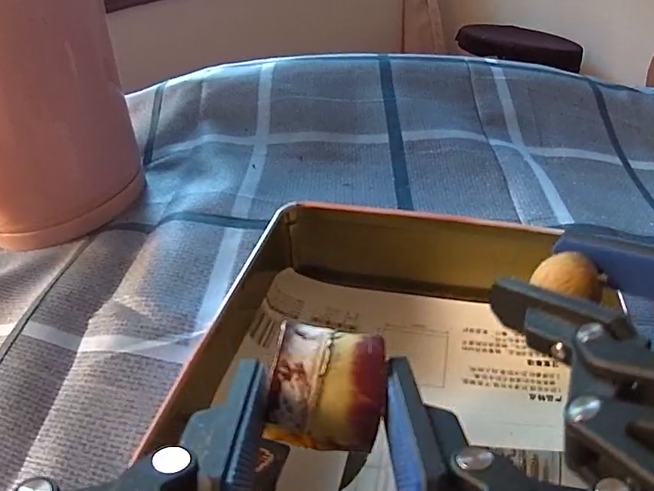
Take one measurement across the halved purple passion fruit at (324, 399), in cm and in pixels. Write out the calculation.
Actual size ≈ 3.1 cm
Edges: (317, 449), (336, 330)
Size in the image = √((336 - 317)² + (449 - 330)²) = 121 px
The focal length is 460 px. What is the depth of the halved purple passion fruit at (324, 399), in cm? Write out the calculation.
Depth = focal length × actual size / size in the image = 460 × 3.1 / 121 = 11.8 cm
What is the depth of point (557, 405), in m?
0.164
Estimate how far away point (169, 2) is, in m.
1.052
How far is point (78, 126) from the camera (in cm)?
26.5
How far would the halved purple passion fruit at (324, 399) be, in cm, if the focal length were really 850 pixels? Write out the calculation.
Depth = focal length × actual size / size in the image = 850 × 3.1 / 121 = 21.8 cm
